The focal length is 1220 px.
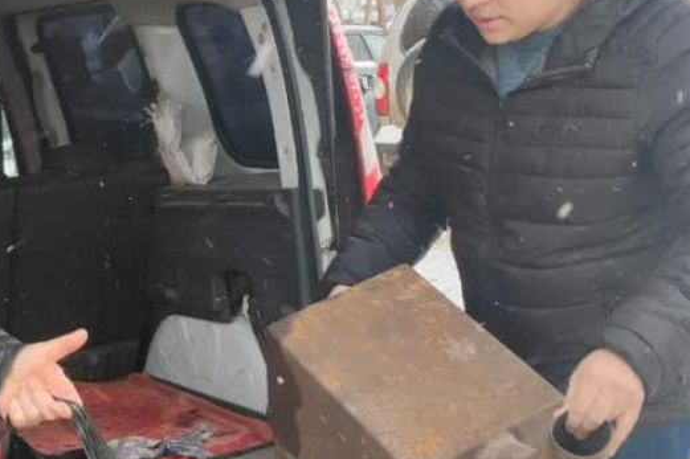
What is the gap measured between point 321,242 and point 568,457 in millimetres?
1371

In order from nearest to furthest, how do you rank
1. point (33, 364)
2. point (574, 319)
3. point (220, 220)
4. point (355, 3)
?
point (33, 364) → point (574, 319) → point (220, 220) → point (355, 3)

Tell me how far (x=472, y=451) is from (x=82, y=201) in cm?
250

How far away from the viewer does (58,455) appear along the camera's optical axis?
219 centimetres

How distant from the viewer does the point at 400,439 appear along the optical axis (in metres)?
2.02

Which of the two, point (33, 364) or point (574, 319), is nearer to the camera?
point (33, 364)

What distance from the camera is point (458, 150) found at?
8.11ft

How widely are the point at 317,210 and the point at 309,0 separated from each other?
0.55 meters

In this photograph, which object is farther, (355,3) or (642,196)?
(355,3)

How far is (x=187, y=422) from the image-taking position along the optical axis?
3.89m

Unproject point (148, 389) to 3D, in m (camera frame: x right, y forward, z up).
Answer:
(-0.68, 4.21, -0.56)

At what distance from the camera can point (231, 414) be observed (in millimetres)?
3908

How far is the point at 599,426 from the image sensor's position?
78.2 inches

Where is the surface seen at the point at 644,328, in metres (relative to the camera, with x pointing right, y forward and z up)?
(0.48, 2.00, -0.16)

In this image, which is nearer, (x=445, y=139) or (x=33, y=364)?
(x=33, y=364)

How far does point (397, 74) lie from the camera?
860 cm

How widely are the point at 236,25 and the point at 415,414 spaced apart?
73.0 inches

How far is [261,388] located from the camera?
3.76 meters

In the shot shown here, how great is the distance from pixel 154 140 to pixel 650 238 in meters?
2.47

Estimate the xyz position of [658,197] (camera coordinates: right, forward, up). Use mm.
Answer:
(569, 2298, 56)

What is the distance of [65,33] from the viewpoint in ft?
15.9

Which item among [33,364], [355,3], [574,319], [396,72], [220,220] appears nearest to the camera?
[33,364]

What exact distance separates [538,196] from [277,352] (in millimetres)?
568
